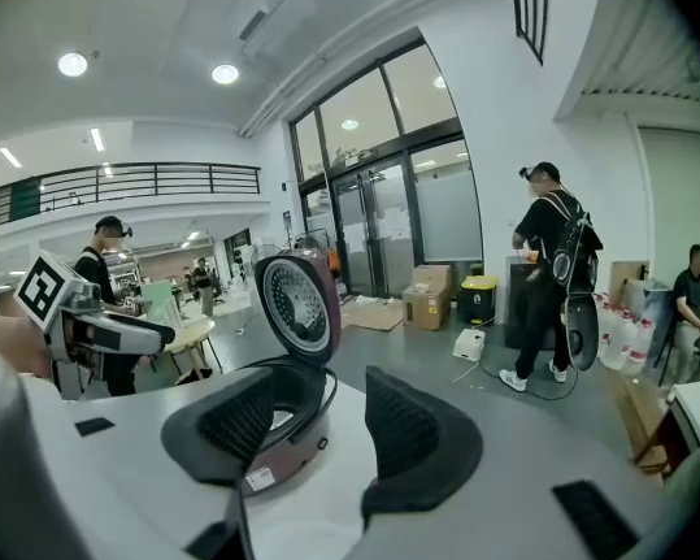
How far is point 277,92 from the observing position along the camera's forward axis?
9.335 ft

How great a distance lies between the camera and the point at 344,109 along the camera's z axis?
3079mm

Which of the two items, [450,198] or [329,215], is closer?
[450,198]

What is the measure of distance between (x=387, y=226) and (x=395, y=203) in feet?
1.349

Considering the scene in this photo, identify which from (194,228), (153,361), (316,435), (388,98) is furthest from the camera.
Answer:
(194,228)

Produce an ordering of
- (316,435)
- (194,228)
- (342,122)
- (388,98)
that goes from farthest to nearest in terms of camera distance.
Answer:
(194,228) → (342,122) → (388,98) → (316,435)

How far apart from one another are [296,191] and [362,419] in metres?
4.532

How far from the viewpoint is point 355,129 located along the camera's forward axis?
3089 mm

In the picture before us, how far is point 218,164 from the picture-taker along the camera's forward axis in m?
3.497

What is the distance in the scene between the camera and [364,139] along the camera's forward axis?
10.034 ft

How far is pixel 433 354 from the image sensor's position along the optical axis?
189.9 centimetres

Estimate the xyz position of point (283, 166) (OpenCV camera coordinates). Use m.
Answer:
(-1.463, -2.598, 3.905)

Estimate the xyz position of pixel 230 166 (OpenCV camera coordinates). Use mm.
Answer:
(-2821, -2744, 3755)

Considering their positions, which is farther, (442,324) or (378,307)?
(378,307)

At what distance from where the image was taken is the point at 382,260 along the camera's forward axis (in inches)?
137.41

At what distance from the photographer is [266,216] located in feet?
15.268

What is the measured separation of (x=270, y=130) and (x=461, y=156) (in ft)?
14.157

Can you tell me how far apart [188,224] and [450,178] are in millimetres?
5334

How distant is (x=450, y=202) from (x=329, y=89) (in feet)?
10.937

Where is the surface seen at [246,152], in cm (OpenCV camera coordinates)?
(-263.6, -335.0, 408.3)

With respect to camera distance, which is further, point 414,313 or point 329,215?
point 329,215

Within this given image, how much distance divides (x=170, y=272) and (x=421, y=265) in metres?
8.095

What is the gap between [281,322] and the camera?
503mm
